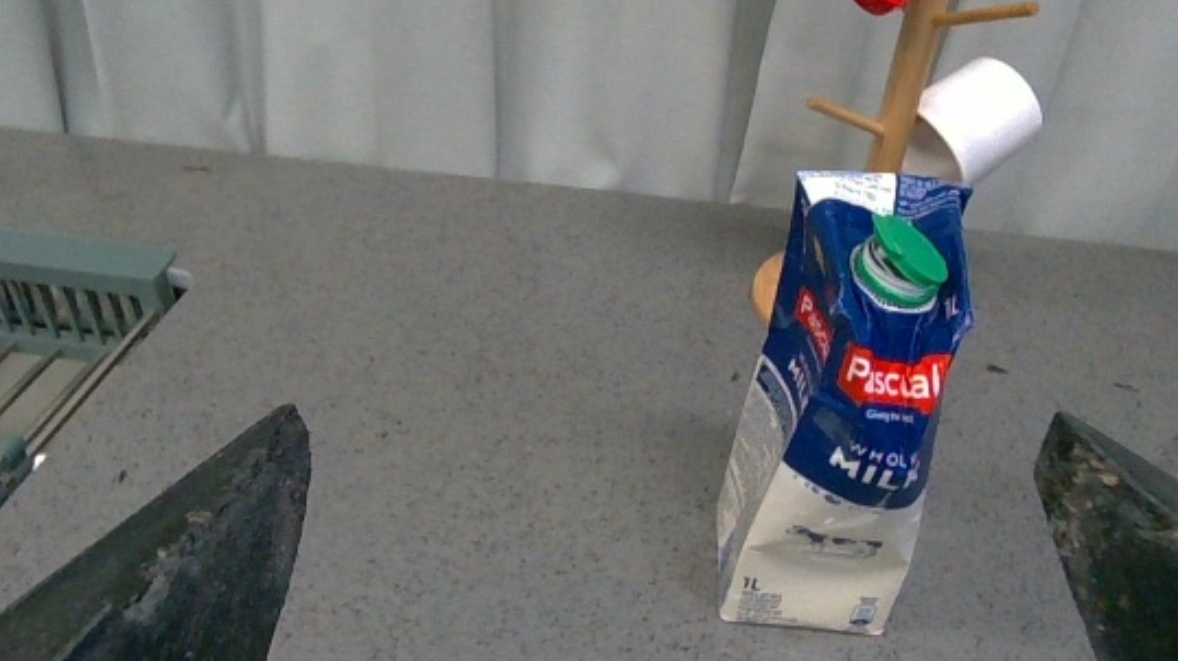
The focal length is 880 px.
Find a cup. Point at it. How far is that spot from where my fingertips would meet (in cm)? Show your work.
Where the fingertips would meet: pixel (674, 440), depth ≈ 10.2 cm
Cup: pixel (977, 114), depth ≈ 51.5 cm
Forward = object depth - fingertip depth = 51.5 - 10.2 = 41.3 cm
Right of the fingertips ≈ 22.1 cm
Down from the fingertips ≈ -11.7 cm
Distance = sqrt(forward^2 + right^2 + down^2) = sqrt(41.3^2 + 22.1^2 + (-11.7)^2) = 48.3 cm
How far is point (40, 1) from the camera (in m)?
0.72
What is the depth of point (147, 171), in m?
0.71
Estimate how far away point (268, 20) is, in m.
0.69
